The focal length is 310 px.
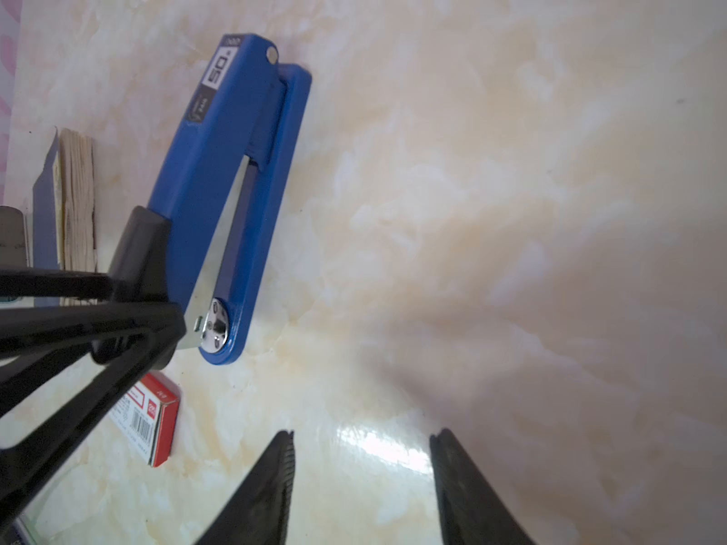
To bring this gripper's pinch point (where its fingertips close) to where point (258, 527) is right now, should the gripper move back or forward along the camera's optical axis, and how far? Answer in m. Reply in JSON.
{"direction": "back", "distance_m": 0.031}

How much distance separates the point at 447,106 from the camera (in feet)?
0.385

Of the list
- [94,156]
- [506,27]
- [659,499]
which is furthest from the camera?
[94,156]

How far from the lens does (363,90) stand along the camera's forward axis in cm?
13.7

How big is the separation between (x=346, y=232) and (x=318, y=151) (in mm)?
42

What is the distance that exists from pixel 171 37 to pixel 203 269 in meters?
0.189

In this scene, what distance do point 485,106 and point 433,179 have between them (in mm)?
29

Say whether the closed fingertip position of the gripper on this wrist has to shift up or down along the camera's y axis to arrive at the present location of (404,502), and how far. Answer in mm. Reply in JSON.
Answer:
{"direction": "down", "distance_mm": 33}

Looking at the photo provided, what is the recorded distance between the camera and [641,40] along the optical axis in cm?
9.0

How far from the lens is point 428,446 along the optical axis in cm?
11.4

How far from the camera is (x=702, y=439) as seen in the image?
0.261 ft

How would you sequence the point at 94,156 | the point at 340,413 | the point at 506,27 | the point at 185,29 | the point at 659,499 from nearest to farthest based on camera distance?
the point at 659,499
the point at 506,27
the point at 340,413
the point at 185,29
the point at 94,156

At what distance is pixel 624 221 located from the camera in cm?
9.0

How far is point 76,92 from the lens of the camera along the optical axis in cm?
31.0

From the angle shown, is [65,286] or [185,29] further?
[185,29]

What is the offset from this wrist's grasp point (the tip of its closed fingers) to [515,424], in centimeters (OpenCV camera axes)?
(5.2, -0.4, 0.6)

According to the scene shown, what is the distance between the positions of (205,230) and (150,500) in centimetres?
19.2

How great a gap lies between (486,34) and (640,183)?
0.071m

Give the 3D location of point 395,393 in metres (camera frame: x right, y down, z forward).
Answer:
(0.013, 0.045, 0.122)

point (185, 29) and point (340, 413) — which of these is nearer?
point (340, 413)

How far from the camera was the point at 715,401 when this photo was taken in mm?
79

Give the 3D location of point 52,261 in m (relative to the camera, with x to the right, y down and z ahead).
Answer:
(-0.288, -0.009, 0.280)

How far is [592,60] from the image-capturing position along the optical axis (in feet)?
0.313

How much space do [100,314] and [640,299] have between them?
168 millimetres

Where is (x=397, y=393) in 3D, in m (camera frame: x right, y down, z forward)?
(0.013, 0.045, 0.121)

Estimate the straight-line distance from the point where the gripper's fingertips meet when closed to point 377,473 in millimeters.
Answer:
40

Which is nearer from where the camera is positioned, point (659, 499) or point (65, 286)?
point (659, 499)
